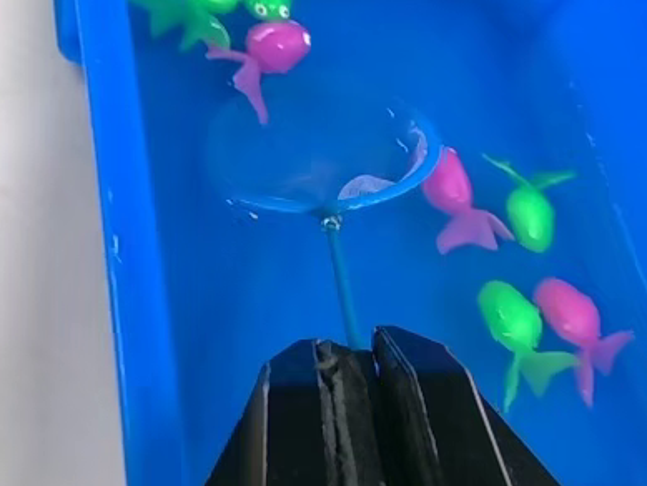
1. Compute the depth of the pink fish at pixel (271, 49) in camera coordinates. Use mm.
Estimated at 203 mm.
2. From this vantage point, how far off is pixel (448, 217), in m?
About 0.216 m.
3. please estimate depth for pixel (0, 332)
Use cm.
The camera is 16.9 cm from pixel (0, 332).
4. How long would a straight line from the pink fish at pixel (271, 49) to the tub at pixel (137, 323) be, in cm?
It comes to 11.0 cm.
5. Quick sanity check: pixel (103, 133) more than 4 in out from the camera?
yes
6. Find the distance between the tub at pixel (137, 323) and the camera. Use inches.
Approximately 4.9 in.
